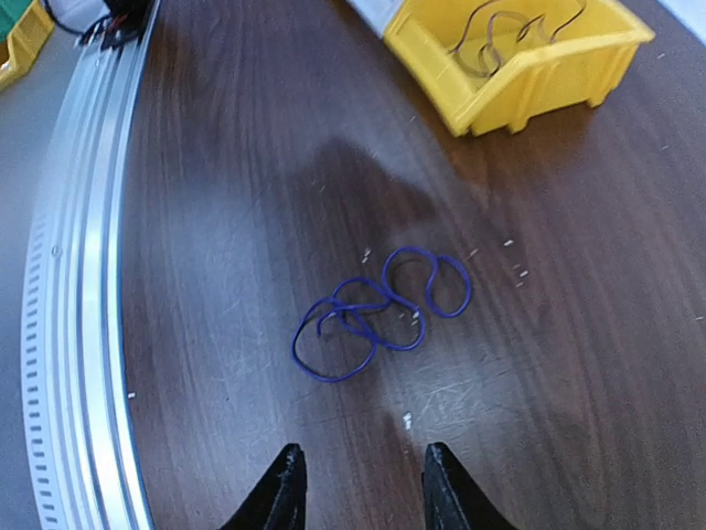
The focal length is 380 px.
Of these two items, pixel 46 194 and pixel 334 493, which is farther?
pixel 46 194

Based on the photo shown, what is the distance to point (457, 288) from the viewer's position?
0.716 ft

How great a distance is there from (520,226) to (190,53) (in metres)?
0.364

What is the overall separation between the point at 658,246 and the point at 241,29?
1.430ft

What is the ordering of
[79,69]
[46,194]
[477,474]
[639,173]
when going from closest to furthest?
[477,474] → [639,173] → [46,194] → [79,69]

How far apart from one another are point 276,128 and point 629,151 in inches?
11.26

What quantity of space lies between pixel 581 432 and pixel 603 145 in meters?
0.213

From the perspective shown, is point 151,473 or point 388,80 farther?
point 388,80

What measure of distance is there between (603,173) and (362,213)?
186 mm

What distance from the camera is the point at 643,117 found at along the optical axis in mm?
250

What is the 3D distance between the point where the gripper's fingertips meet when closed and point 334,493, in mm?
120

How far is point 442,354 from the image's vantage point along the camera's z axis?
8.10 inches

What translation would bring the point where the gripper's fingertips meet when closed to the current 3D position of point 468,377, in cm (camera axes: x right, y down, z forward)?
(6.1, 1.0, 10.8)

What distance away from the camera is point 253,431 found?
200 millimetres

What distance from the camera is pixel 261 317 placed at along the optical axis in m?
0.224

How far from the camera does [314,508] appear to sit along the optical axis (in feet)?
0.595

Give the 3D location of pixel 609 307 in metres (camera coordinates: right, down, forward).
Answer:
(0.161, 0.029, 0.202)

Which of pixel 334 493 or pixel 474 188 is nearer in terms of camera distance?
pixel 334 493

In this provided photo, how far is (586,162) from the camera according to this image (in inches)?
9.42

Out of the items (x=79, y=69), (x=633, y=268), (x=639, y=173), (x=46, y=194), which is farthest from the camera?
(x=79, y=69)

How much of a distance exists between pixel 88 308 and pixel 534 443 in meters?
0.323

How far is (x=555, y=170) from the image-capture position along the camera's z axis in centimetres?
23.9

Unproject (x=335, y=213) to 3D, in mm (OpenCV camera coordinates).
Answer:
(-15, -32, 243)

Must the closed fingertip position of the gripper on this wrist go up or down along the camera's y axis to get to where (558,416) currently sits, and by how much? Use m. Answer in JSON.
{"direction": "down", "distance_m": 0.035}

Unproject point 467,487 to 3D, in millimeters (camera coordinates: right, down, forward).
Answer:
(23, 48, 68)

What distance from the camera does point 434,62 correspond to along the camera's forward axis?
233 mm

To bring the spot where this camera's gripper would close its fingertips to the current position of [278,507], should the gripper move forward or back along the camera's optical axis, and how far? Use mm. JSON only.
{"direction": "back", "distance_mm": 26}
